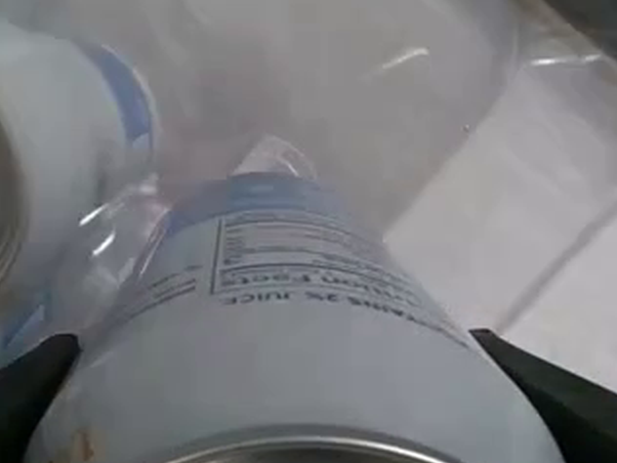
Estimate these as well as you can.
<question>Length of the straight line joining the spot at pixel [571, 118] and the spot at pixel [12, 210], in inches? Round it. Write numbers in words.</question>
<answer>eight inches</answer>
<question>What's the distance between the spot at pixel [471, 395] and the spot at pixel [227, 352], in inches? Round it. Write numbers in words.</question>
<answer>one inch</answer>
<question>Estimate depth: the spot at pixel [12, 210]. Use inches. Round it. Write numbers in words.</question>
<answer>five inches</answer>
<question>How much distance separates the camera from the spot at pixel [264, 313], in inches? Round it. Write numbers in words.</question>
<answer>three inches</answer>
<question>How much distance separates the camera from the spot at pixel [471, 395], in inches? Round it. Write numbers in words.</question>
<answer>three inches</answer>
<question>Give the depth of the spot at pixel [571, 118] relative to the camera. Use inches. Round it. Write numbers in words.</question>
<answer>ten inches</answer>
